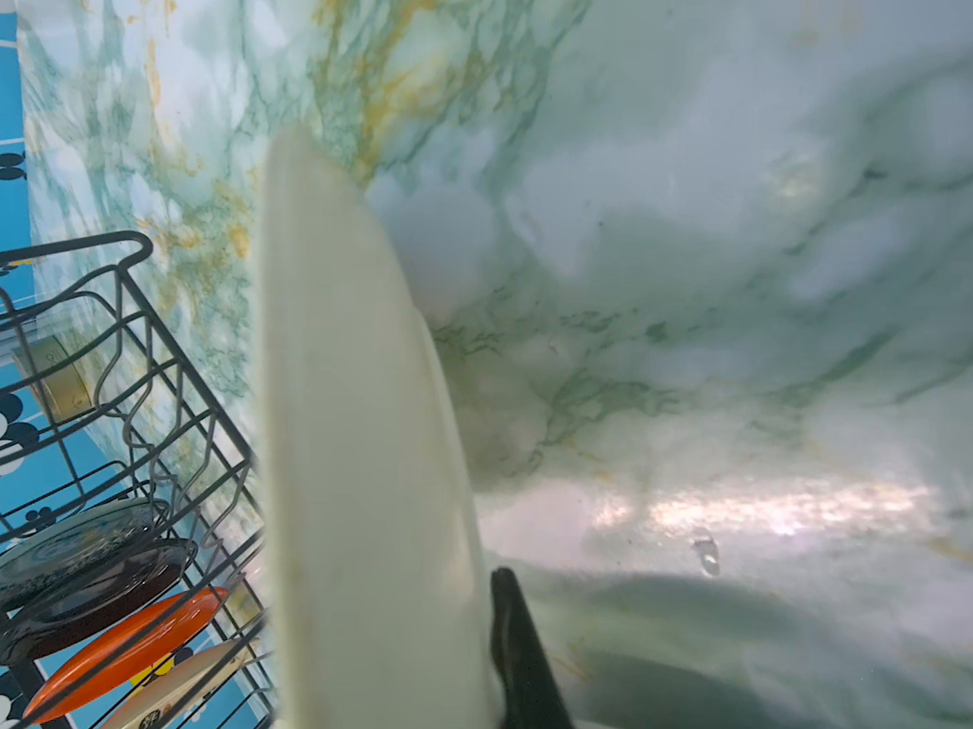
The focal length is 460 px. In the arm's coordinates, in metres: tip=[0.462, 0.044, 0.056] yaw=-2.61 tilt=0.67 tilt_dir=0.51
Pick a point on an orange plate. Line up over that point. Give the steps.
Orange plate: pixel (197, 613)
Going straight down, the gripper lands at: (551, 474)
Offset right in the image ≈ -0.307 m
Offset up in the image ≈ -0.305 m
Image right, in the arm's axes = (cos(yaw), sin(yaw)) = (cos(-2.61), sin(-2.61)) = (-0.862, -0.507)
Image up, in the arm's axes = (-sin(yaw), cos(yaw)) = (0.507, -0.862)
Move = offset right × image right + offset up × image up = -0.307 × (-0.862, -0.507) + (-0.305) × (0.507, -0.862) = (0.110, 0.419) m
New position = tip + move = (0.462, 0.044) + (0.110, 0.419) = (0.572, 0.463) m
Distance to move = √(0.110² + 0.419²) = 0.433 m
Lined up before the move (within 0.02 m)? 0.433 ≥ 0.02, so no
